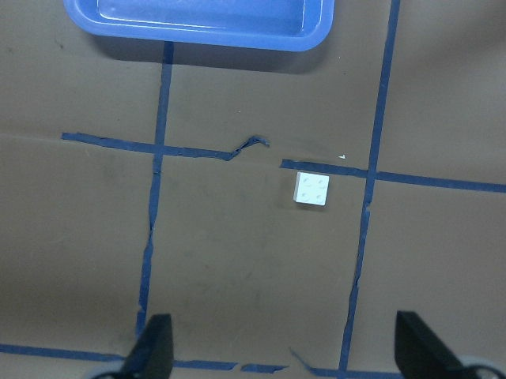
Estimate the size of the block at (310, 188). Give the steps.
Physical size ≈ 3.5 cm
Opposite edges: (295, 186), (327, 191)
Apparent size = √((327 - 295)² + (191 - 186)²) = 32 px
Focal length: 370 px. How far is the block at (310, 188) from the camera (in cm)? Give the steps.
Depth = focal length · physical size / apparent size = 370 · 3.5 / 32 = 40.5 cm
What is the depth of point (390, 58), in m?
0.411
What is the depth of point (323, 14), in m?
0.367
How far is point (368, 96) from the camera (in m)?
0.412
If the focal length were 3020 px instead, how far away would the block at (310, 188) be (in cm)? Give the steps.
Depth = focal length · physical size / apparent size = 3020 · 3.5 / 32 = 330.3 cm
